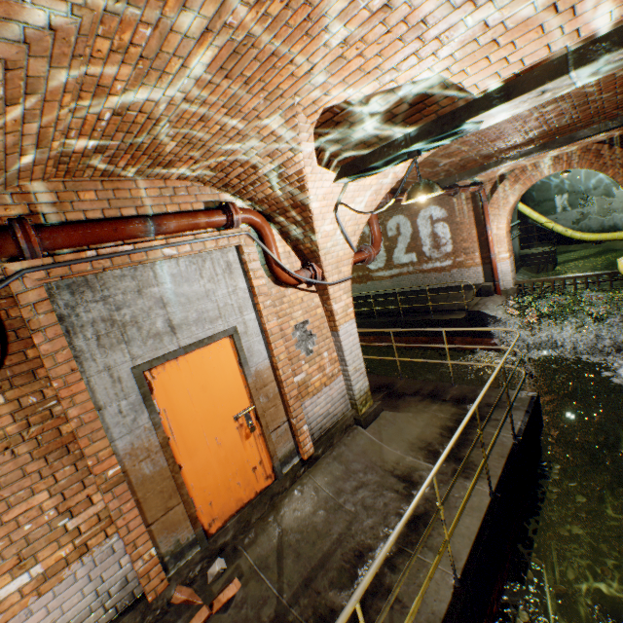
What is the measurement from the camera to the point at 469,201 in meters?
11.8

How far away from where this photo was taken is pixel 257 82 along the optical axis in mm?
2154

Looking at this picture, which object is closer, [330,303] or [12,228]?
[12,228]

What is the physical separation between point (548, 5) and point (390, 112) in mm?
1151

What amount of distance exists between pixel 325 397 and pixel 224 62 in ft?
14.6

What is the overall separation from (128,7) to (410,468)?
5.40m

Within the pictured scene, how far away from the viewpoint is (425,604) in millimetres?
3035

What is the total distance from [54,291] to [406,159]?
3821 mm

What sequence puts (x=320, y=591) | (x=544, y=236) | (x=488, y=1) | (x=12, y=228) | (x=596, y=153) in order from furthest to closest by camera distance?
(x=544, y=236)
(x=596, y=153)
(x=320, y=591)
(x=12, y=228)
(x=488, y=1)

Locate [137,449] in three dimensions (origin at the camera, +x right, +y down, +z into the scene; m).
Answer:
(-1.74, 1.38, 3.12)

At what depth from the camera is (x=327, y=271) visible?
15.9ft

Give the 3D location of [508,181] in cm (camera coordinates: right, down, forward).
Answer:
(674, -445, 1066)

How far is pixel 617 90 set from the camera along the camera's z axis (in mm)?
4633

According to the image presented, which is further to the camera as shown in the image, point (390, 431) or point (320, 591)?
point (390, 431)

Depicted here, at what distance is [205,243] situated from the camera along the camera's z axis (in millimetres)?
3646

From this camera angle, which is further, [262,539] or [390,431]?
[390,431]

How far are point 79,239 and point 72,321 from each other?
74cm

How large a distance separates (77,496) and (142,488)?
531 mm

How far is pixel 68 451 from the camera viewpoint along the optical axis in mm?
2805

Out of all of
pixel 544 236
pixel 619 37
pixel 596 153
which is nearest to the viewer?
pixel 619 37

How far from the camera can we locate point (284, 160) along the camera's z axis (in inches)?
128

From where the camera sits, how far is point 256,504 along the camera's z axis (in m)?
4.02

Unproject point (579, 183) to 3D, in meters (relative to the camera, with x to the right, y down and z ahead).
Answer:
(14.02, -6.69, 16.28)
